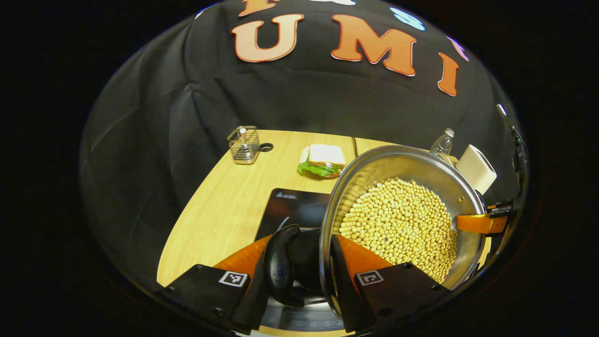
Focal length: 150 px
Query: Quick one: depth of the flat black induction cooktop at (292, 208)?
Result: 28.9 centimetres
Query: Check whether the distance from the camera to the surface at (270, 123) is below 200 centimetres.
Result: yes
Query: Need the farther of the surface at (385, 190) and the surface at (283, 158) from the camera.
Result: the surface at (283, 158)
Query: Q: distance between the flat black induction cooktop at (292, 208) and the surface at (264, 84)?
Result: 57.1 centimetres
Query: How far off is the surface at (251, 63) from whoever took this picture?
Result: 44.1 centimetres
